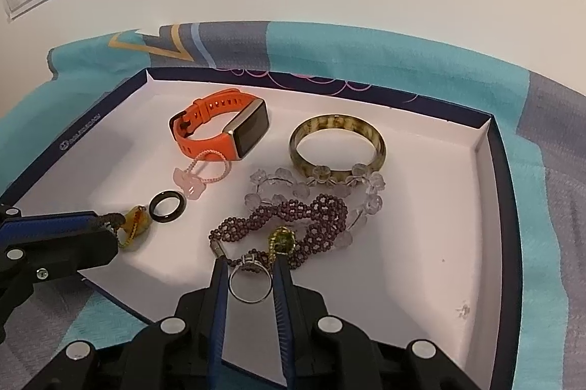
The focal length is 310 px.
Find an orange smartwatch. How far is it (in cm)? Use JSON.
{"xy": [245, 131], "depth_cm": 19.2}
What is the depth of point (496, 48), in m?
0.18
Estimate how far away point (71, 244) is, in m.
0.12
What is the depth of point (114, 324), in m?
0.13
